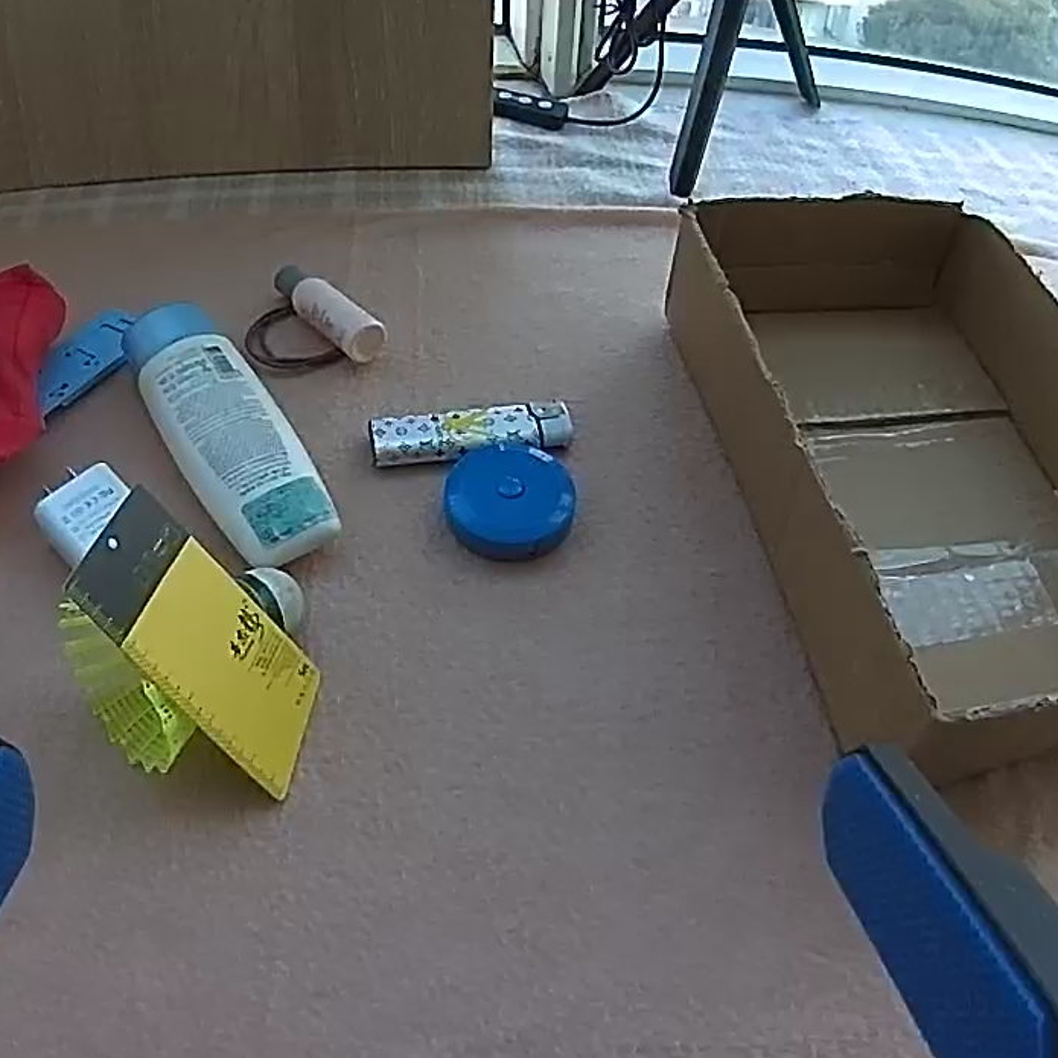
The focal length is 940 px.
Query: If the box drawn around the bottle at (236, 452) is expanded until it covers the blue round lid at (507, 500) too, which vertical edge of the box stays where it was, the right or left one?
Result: left
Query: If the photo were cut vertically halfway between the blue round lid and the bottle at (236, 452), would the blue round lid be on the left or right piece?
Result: right
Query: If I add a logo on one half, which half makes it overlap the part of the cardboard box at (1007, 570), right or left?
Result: right
